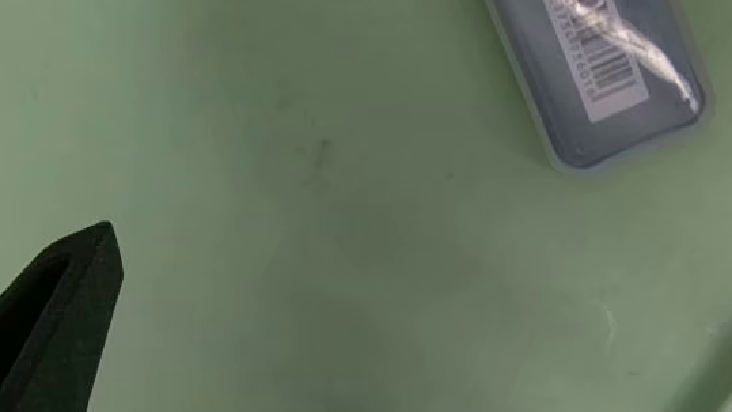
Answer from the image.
Depth estimate for the spot at [34, 108], please. Measure in millimeters. Answer: Approx. 215mm
If I'm looking through this camera, how far away is the spot at [155, 91] (millimeters)? Answer: Approx. 211mm
what is distance of the spot at [246, 246] to the camera
Measure in millimeters. Answer: Approx. 212mm
How far does the spot at [463, 50] lie from the point of view of this shot (millimeters)? Answer: Approx. 201mm
Tell me how far it is between the spot at [155, 91] and the spot at [465, 162]. Measure in millimeters. Answer: Approx. 74mm
I'd like to know the distance between the spot at [307, 0] and the spot at [375, 155]. Measure in millimeters. Answer: Approx. 38mm
In this picture, how far from the camera is the spot at [465, 162] (millimeters)? Answer: Approx. 203mm
